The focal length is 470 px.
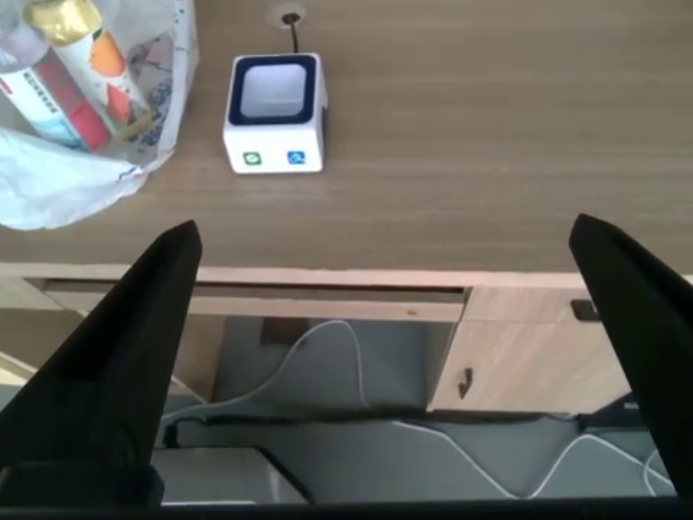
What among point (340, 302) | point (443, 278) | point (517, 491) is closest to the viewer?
point (443, 278)

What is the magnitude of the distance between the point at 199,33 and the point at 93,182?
0.315 meters

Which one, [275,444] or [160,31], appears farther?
[275,444]

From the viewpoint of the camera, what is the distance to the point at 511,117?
52.8cm

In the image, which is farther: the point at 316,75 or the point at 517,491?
the point at 517,491

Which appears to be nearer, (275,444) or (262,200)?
(262,200)

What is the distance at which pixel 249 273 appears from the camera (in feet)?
1.492

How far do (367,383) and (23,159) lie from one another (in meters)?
0.857

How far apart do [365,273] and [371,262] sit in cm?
1.2

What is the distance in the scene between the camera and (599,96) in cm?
53.9

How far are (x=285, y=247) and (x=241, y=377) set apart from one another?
764mm

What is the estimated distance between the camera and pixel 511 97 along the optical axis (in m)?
0.545

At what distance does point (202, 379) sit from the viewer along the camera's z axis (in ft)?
3.529

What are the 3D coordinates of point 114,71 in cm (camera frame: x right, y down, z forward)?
(-24.0, -19.5, 48.4)

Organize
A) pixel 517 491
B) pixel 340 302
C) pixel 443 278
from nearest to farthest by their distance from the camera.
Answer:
pixel 443 278
pixel 340 302
pixel 517 491

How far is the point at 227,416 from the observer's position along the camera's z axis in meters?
1.089

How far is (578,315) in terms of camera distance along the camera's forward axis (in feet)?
1.669

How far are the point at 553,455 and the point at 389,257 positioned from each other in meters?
0.854

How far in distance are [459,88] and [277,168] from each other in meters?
0.241

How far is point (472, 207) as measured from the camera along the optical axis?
0.470 meters

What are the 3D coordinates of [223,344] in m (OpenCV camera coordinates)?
(-0.309, 0.212, 1.181)

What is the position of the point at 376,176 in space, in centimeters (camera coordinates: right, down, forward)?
(3.1, -8.7, 49.6)

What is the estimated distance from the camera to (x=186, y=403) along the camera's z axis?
3.651 ft
